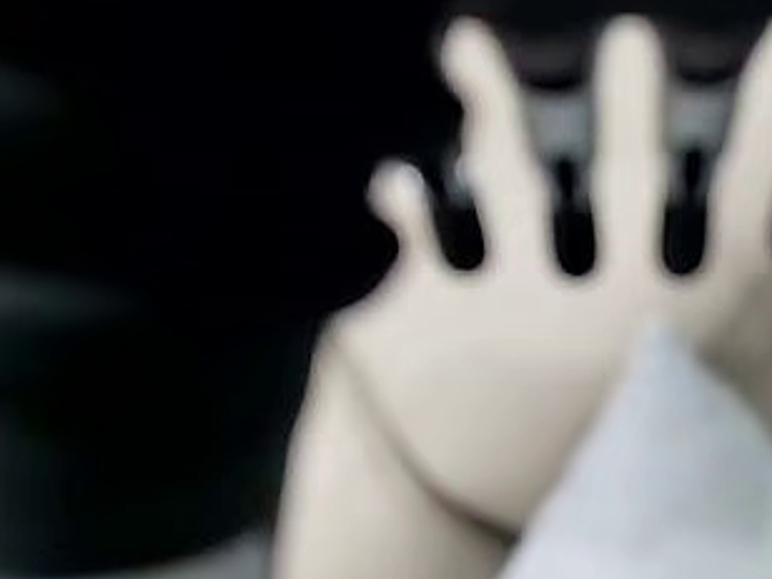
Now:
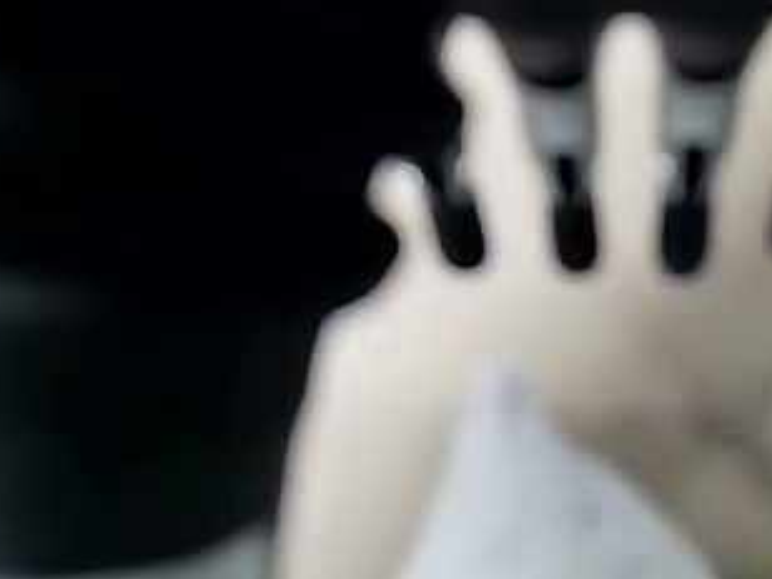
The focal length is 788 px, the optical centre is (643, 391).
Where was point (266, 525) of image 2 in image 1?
on the gripper
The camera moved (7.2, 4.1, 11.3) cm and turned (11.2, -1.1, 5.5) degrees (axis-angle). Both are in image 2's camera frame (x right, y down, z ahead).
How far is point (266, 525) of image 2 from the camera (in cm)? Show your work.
Match in image 1: it moves with the camera, so can't triangulate
Estimated depth ≈ 8.2 cm
